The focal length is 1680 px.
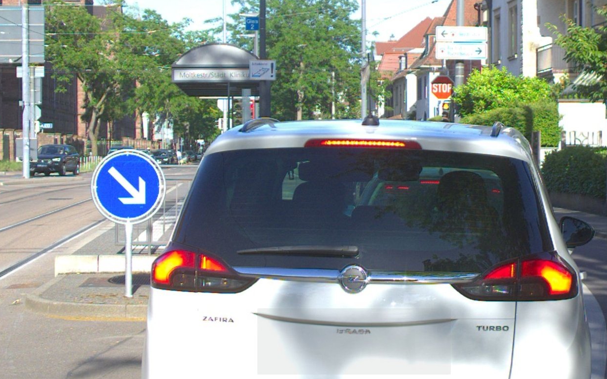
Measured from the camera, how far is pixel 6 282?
61.6 ft

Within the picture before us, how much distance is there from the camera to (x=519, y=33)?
234ft

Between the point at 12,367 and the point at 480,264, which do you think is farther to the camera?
the point at 12,367

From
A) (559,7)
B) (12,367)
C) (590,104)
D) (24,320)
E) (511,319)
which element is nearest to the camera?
(511,319)

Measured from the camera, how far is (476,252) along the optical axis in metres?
6.27

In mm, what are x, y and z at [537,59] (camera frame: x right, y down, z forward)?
(9347, -5166, 67185)

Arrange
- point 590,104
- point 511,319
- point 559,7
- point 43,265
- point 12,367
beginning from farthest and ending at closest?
1. point 559,7
2. point 590,104
3. point 43,265
4. point 12,367
5. point 511,319

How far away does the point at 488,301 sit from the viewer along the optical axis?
6254 millimetres

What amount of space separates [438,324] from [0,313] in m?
9.49

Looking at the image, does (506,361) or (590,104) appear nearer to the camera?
(506,361)

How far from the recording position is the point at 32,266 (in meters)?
20.8

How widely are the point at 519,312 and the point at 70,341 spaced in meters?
7.31

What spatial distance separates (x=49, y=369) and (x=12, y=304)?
431 cm

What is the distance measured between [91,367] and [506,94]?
1803 inches

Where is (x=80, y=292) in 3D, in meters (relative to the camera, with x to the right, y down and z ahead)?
(-2.04, 0.93, 15.44)

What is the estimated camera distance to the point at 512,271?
6270 millimetres

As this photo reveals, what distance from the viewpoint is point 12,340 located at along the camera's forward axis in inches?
515

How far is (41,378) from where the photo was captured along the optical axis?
11.1 meters

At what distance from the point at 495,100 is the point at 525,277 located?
167ft

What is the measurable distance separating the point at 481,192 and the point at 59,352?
663 cm

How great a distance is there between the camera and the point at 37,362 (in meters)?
11.9

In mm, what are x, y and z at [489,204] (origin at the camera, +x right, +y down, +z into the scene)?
(698, 56, 6304)
